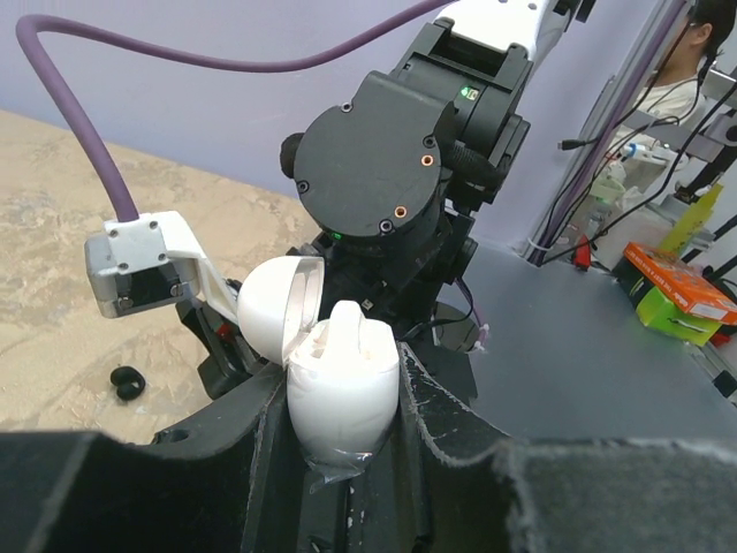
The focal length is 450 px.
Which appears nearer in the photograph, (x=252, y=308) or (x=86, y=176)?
(x=252, y=308)

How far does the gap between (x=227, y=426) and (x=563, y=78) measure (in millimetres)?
722

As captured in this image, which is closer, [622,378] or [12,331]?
[12,331]

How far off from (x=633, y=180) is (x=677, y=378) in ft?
1.298

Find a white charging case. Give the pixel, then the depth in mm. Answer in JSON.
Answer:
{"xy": [341, 392], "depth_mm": 88}

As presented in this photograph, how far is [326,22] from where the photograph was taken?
0.623 meters

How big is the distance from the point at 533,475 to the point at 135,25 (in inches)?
30.95

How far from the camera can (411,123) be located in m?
0.165

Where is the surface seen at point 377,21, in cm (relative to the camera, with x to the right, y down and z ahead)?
(0.2, -36.1, 62.2)

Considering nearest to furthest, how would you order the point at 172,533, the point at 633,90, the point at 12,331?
1. the point at 172,533
2. the point at 12,331
3. the point at 633,90

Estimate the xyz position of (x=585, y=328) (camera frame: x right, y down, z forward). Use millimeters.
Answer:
(299, 70, 637)

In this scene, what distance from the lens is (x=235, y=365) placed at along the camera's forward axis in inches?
7.73

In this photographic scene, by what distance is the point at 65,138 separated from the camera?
0.636m

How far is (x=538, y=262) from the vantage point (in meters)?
0.770

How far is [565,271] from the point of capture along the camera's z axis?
0.792m

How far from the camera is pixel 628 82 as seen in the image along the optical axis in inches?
24.84

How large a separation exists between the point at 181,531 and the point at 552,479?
0.136ft

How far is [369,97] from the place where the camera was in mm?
168

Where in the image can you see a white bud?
(346, 327)
